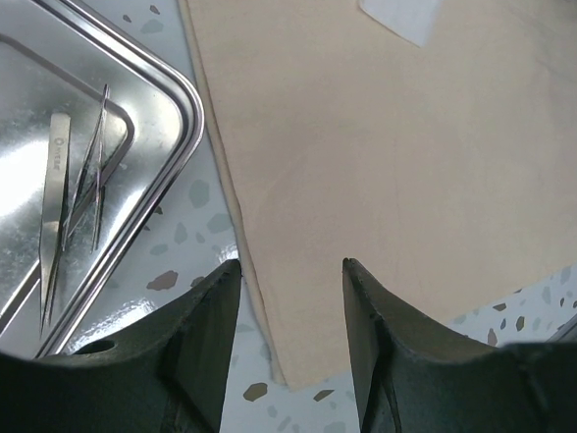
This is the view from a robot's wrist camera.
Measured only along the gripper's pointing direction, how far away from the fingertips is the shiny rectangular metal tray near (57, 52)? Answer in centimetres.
13.1 cm

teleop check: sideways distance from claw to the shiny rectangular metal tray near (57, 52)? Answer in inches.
5.5 in to the left

